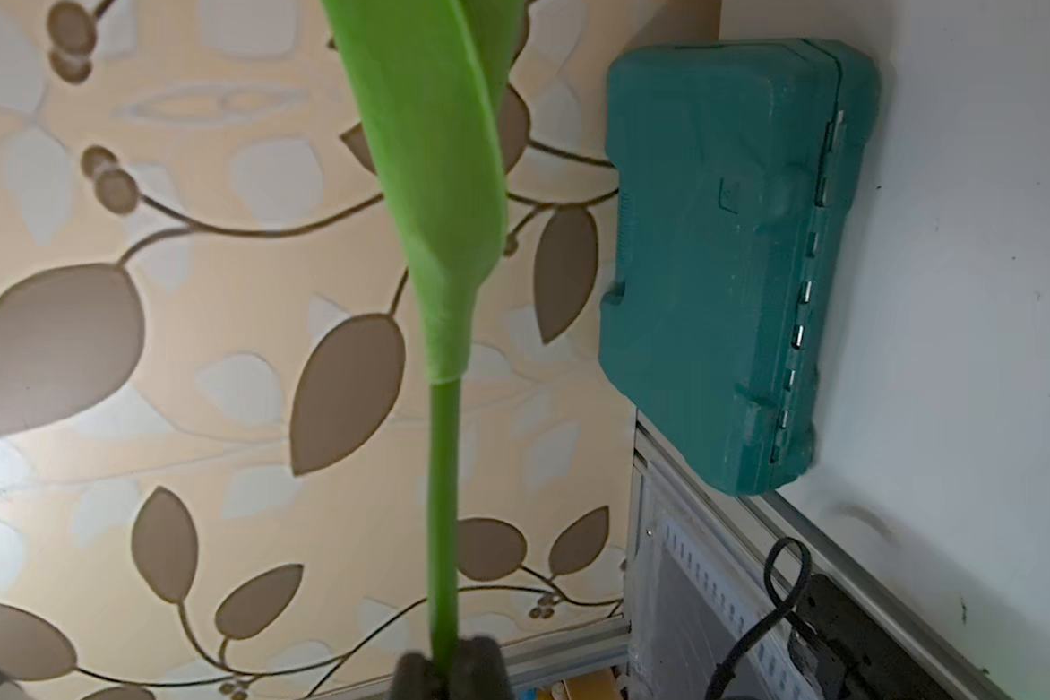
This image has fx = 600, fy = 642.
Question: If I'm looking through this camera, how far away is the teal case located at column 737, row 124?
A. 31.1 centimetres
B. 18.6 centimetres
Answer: A

